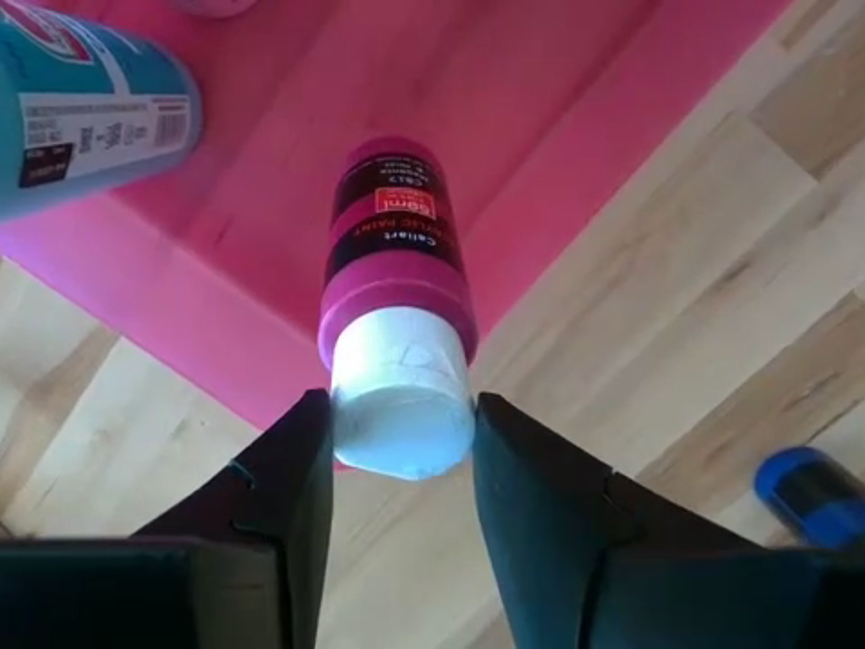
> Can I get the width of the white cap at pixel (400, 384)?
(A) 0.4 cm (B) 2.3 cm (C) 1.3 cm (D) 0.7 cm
(B) 2.3 cm
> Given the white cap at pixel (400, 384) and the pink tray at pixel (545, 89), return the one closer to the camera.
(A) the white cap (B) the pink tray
(A) the white cap
